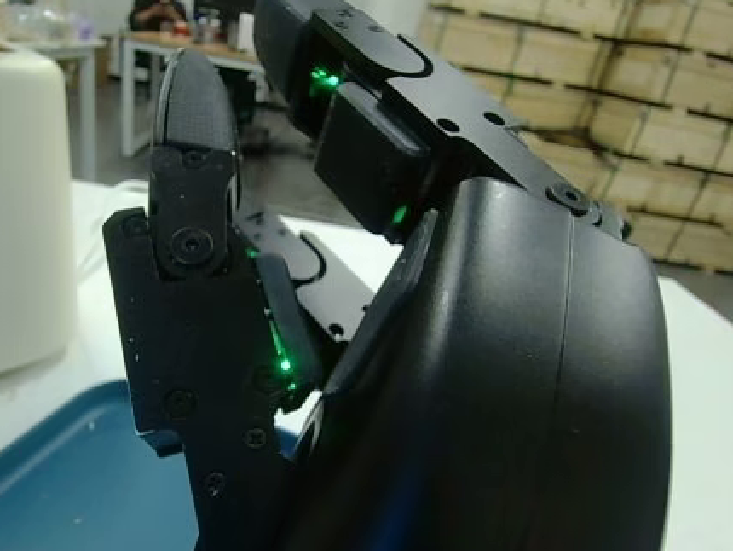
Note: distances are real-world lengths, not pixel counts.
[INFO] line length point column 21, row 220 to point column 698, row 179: 2672 millimetres
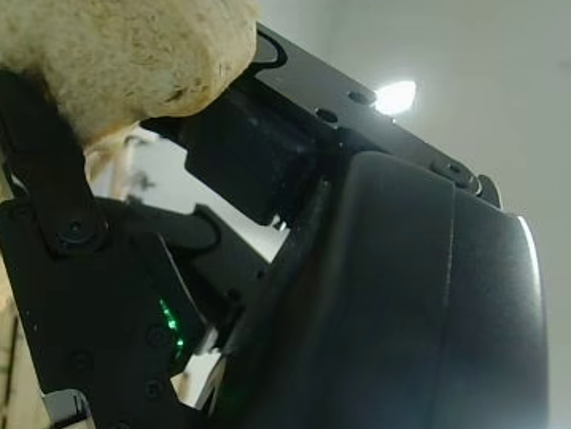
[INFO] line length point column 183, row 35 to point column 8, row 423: 2549 millimetres
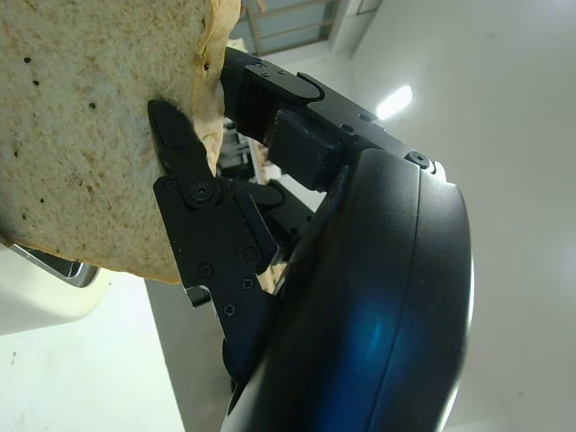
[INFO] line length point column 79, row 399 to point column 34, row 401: 64 millimetres
